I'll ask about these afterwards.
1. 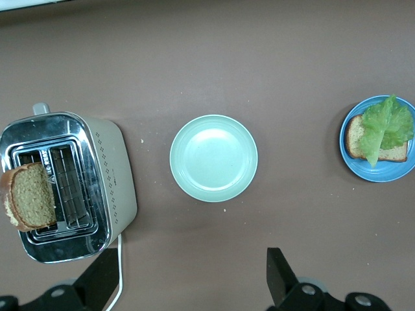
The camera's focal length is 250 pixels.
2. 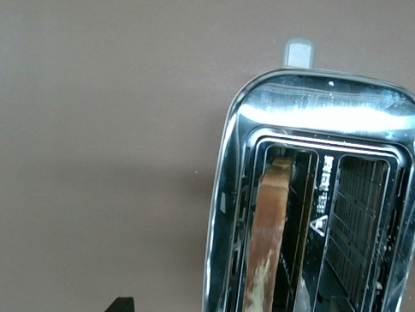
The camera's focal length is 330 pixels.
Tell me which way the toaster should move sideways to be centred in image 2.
left
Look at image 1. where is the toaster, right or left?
left
